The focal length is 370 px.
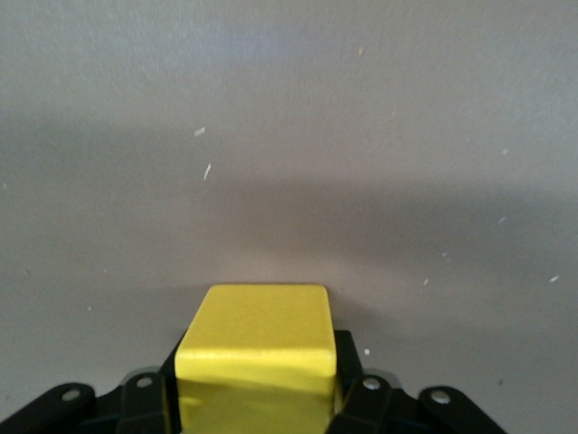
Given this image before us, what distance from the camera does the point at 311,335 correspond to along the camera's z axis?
0.124 meters

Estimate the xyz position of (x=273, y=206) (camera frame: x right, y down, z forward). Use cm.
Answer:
(-0.6, -0.4, 15.0)

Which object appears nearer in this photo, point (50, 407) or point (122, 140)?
point (50, 407)

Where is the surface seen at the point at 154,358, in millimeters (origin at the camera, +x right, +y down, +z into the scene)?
(-62, 65, 172)

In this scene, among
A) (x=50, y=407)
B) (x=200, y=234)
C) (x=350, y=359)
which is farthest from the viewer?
(x=200, y=234)

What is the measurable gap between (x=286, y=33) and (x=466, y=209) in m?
0.096

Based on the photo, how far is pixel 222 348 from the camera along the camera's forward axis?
0.117 meters

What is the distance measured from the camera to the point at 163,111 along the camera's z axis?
0.469 feet

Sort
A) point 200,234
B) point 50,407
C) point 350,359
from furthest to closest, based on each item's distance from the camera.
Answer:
point 200,234, point 350,359, point 50,407

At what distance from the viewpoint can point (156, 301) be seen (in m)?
0.164

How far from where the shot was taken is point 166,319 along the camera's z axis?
0.546 feet

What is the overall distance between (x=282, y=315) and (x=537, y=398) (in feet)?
0.423

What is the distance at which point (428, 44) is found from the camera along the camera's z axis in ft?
0.433

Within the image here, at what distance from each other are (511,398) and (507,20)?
160 mm

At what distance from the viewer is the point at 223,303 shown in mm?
144

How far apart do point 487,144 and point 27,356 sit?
0.222 m

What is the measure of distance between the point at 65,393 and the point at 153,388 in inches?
0.95

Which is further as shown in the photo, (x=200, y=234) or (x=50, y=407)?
(x=200, y=234)

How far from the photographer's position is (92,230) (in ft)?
0.515

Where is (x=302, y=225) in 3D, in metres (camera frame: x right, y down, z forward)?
(0.005, 0.003, 0.152)

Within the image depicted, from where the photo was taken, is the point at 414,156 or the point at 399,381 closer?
the point at 414,156

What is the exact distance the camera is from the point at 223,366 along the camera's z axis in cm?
11.6

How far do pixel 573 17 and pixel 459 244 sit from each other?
89 millimetres
